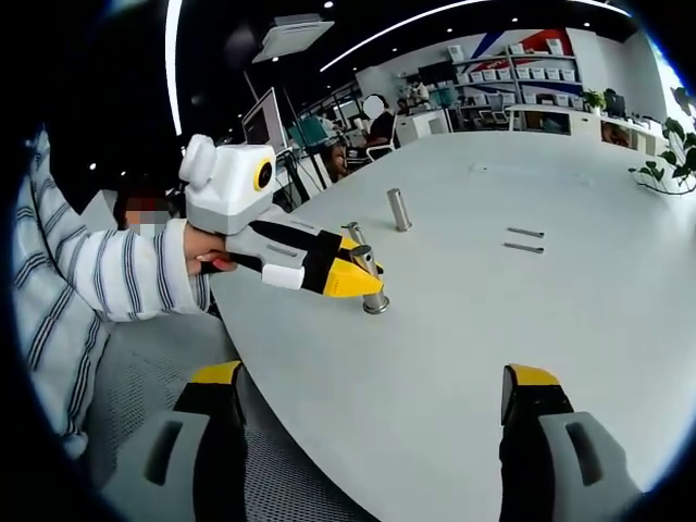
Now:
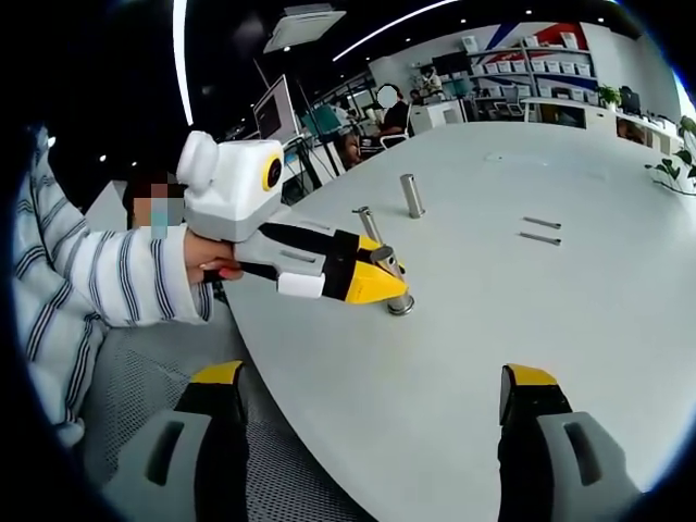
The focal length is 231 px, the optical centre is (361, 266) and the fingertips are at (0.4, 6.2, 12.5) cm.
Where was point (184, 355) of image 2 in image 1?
[180, 359]
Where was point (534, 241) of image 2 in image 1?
[518, 250]
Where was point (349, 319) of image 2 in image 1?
[330, 316]
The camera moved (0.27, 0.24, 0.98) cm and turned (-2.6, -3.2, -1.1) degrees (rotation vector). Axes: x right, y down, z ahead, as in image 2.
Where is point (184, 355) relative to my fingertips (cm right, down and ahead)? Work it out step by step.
Same point in image 1: (180, 359)
Lens distortion: too large to triangulate
Estimated depth ≈ 19.7 cm
Right of the camera ≈ -20.9 cm
Down from the camera ≈ 10.4 cm
Offset = (right, down, depth) - fingertips = (-20.9, 10.4, 19.7) - (0.4, 6.2, 12.5) = (-21.3, 4.2, 7.2) cm
Between the fingers? no
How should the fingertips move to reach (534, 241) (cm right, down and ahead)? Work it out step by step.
Same point in image 1: (518, 250)
Lens distortion: too large to triangulate
Estimated depth ≈ 20.7 cm
Right of the camera ≈ 19.5 cm
Down from the camera ≈ -2.8 cm
Offset = (right, down, depth) - fingertips = (19.5, -2.8, 20.7) - (0.4, 6.2, 12.5) = (19.1, -9.0, 8.2) cm
Between the fingers? no
